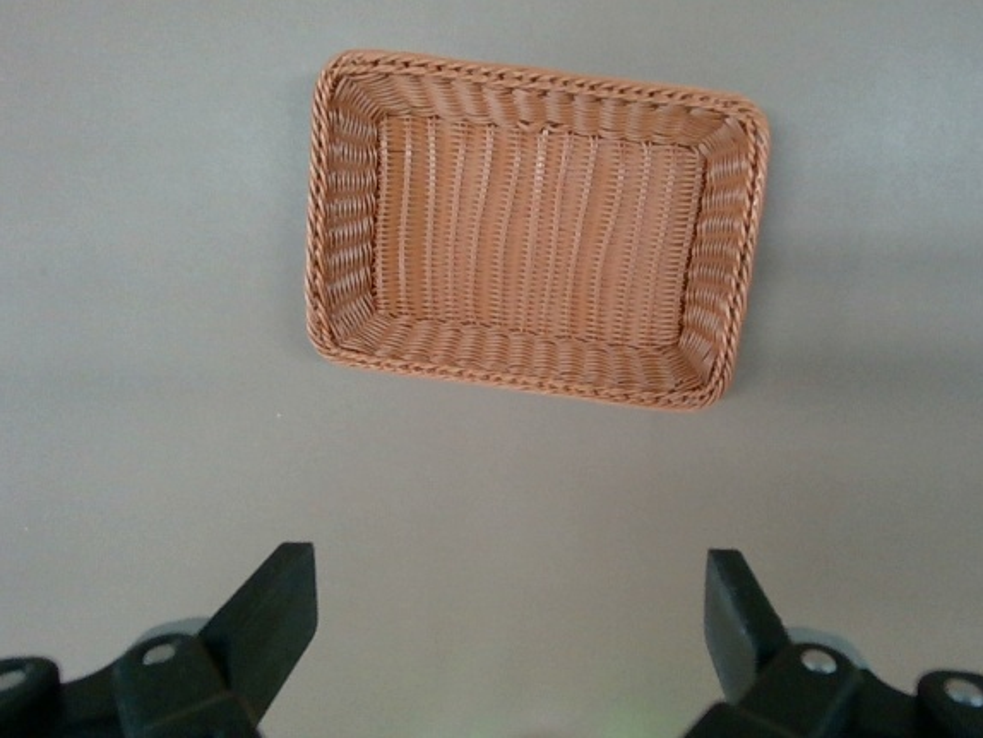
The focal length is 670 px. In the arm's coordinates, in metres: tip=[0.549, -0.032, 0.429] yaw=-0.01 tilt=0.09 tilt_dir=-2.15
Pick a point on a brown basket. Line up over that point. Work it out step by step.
Brown basket: at (526, 228)
Where the gripper would land: (566, 324)
Gap right in the image ≈ -0.033 m
Gap up in the image ≈ 0.083 m
Image right, in the arm's axes = (cos(yaw), sin(yaw)) = (cos(-0.01), sin(-0.01)) = (1.000, -0.010)
Image up, in the arm's axes = (-sin(yaw), cos(yaw)) = (0.010, 1.000)
Move = gap right × image right + gap up × image up = -0.033 × (1.000, -0.010) + 0.083 × (0.010, 1.000) = (-0.032, 0.083) m
Target = tip + move = (0.549, -0.032) + (-0.032, 0.083) = (0.517, 0.051) m
Length of the move = √((-0.032)² + 0.083²) = 0.089 m
Lined up already (within 0.02 m)? 0.089 ≥ 0.02, so no
